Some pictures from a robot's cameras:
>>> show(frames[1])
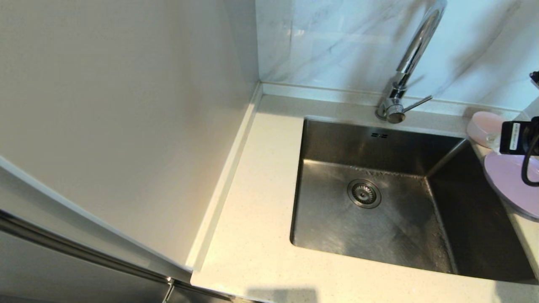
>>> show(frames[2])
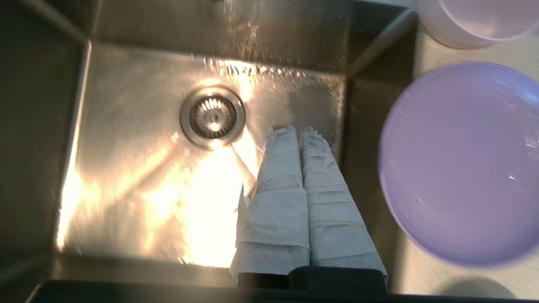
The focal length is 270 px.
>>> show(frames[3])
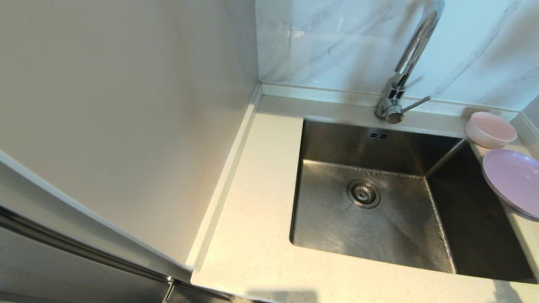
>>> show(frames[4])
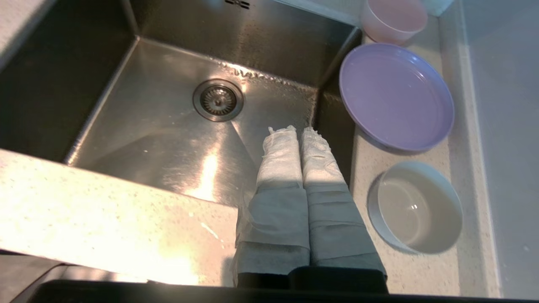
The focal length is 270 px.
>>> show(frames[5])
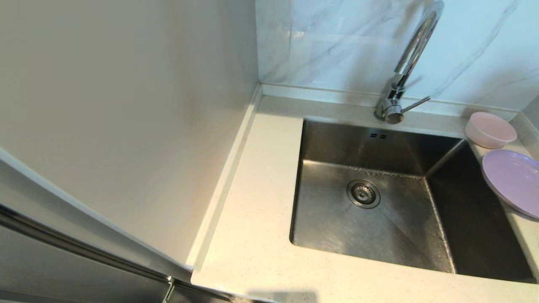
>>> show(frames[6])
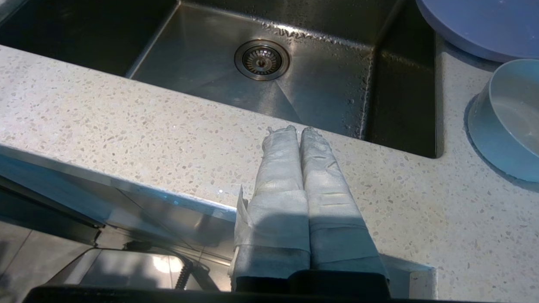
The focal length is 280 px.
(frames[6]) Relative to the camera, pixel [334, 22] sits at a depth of 60.8 cm.
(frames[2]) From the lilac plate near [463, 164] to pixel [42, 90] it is 58.3 cm.
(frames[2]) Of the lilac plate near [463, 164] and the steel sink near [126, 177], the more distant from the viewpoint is the steel sink.
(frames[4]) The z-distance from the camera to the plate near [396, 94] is 44.5 cm.
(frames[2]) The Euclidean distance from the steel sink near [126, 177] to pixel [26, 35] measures 24.9 cm.
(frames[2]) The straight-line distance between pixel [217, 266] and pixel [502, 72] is 48.1 cm.
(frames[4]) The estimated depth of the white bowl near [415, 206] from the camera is 39.2 cm.
